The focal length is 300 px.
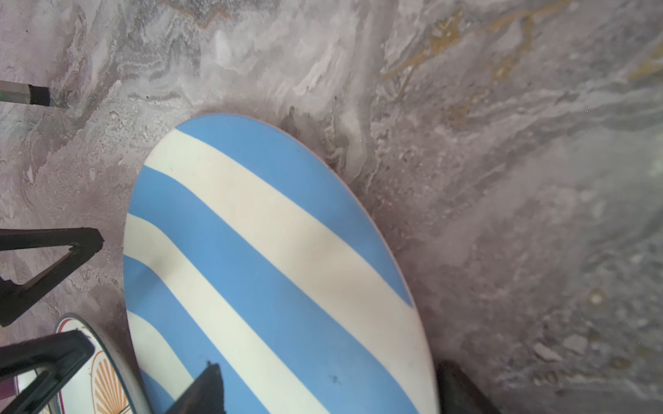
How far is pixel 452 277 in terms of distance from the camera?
92 mm

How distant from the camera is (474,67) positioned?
8.3 centimetres

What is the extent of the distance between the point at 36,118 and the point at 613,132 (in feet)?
1.43

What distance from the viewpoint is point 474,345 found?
0.298ft

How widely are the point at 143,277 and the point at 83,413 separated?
0.691ft

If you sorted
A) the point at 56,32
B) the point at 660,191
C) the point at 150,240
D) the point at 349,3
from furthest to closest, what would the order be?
the point at 56,32 > the point at 150,240 > the point at 349,3 > the point at 660,191

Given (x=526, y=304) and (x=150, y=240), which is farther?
(x=150, y=240)

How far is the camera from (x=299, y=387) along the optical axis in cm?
12.2

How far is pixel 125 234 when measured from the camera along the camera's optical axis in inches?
7.58

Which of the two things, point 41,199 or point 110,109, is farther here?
point 41,199

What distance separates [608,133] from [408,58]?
0.173ft

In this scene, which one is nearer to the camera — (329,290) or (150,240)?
(329,290)

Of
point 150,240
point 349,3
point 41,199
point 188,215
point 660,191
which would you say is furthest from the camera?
point 41,199

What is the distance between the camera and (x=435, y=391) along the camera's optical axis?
0.09m

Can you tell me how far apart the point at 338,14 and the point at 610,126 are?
0.08 m

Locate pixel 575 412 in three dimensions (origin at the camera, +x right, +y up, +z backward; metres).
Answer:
(0.063, -0.050, -0.079)

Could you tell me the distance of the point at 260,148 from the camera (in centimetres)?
11.9

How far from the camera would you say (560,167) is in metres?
0.07

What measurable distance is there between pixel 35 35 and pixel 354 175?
1.164ft

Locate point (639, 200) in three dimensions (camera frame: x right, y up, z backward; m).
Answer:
(0.068, 0.001, -0.068)

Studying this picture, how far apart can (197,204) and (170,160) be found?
0.03 m

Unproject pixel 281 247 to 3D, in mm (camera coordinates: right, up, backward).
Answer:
(-20, -15, -119)

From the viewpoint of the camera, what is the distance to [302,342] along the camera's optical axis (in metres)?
0.12
